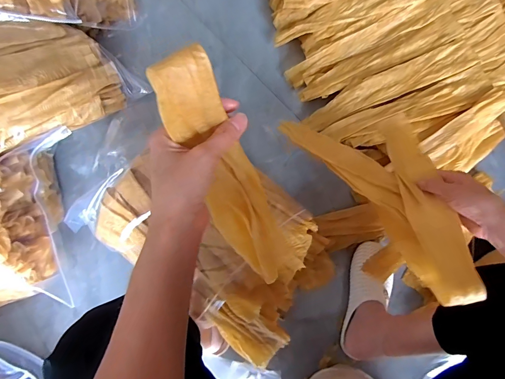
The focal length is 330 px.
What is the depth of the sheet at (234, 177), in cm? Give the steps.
Edges: (166, 57), (286, 281)
Actual size ≈ 27.1 cm
Apparent size = √((286 − 166)² + (281 − 57)²) = 254 px
Distance from the camera = focal length × actual size / apparent size = 330 × 27.1 / 254 = 35.2 cm
